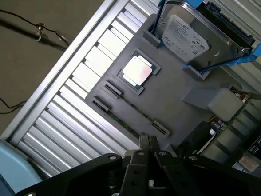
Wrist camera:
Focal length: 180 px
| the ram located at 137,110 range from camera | 13 in. |
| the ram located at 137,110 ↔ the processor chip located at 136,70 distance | 3 in. |
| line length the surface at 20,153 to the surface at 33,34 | 13 in. |
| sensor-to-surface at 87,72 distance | 13 in. |
